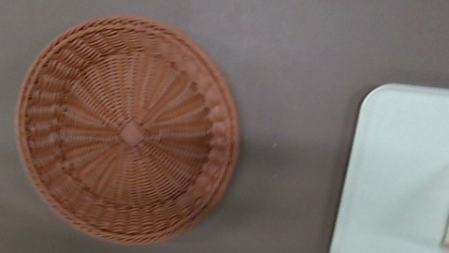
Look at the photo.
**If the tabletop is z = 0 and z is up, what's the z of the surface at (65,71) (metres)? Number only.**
0.027

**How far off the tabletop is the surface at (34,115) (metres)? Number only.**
0.042

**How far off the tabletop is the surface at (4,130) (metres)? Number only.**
0.000

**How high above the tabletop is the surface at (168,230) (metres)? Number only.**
0.060

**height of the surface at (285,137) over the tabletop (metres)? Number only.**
0.000

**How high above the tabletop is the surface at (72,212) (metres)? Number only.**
0.049

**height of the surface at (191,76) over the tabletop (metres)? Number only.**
0.019

